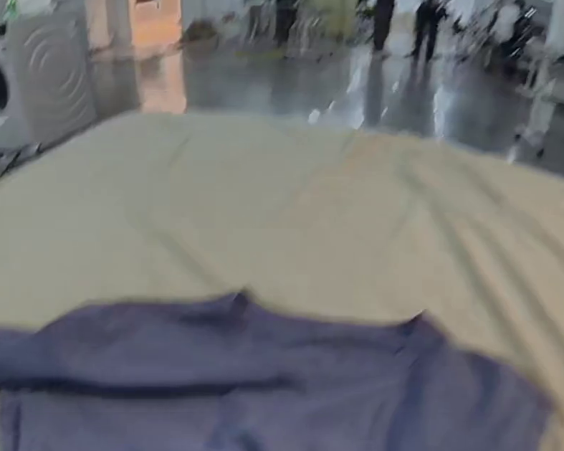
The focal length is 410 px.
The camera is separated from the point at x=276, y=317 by 15.4 in.
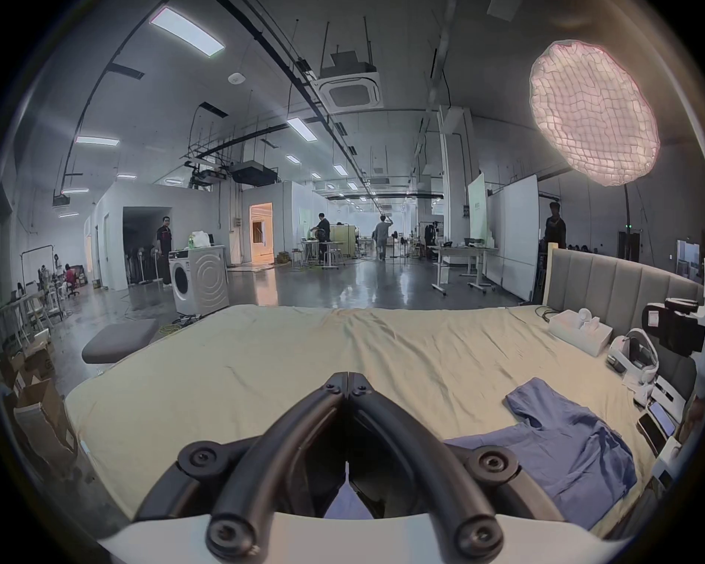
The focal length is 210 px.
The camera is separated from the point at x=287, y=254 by 271.2 in.
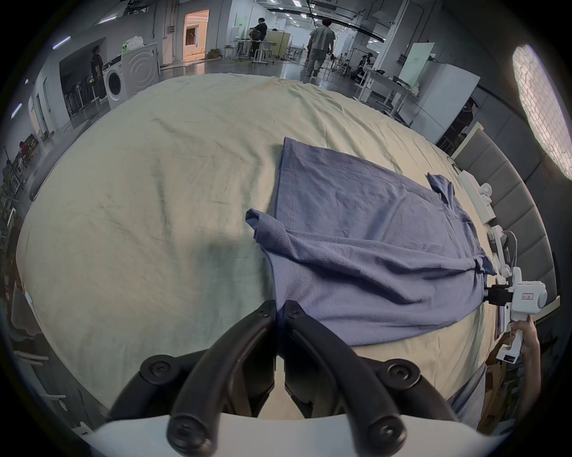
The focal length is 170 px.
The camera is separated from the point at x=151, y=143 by 9.3 in.
